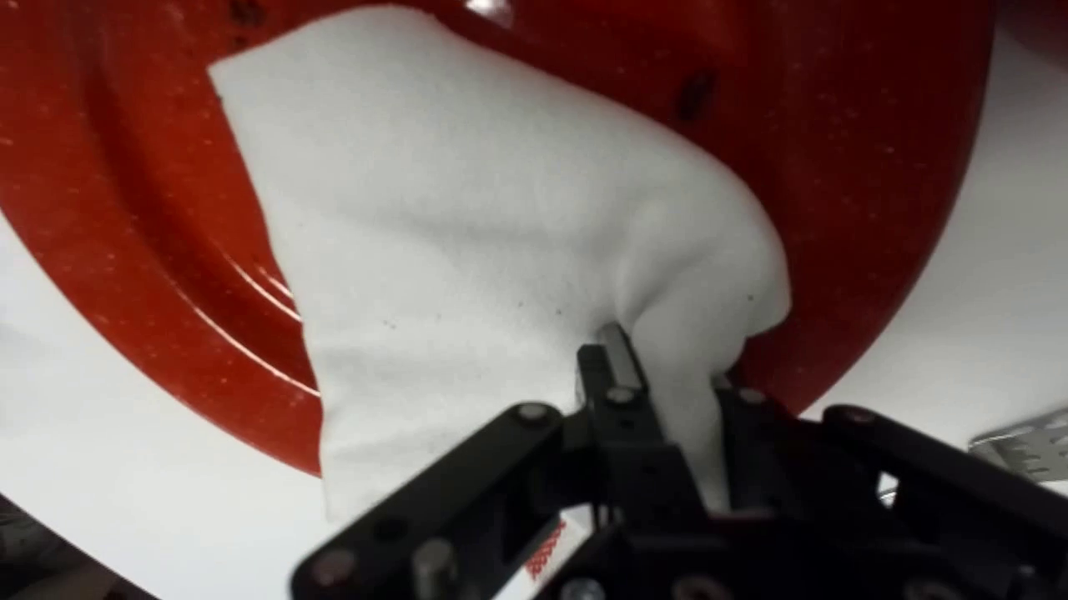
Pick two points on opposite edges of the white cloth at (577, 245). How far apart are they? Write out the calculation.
Real span ≈ 13.6 cm
Edges: (304, 319), (753, 198)
Apparent span = √((753 - 304)² + (319 - 198)²) = 465 px
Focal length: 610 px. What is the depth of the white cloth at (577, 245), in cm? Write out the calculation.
Depth = focal length × real span / apparent span = 610 × 13.6 / 465 = 17.8 cm
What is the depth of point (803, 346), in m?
0.175
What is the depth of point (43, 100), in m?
0.173
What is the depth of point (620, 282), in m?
0.159
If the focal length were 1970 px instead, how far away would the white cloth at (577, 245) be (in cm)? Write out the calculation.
Depth = focal length × real span / apparent span = 1970 × 13.6 / 465 = 57.6 cm
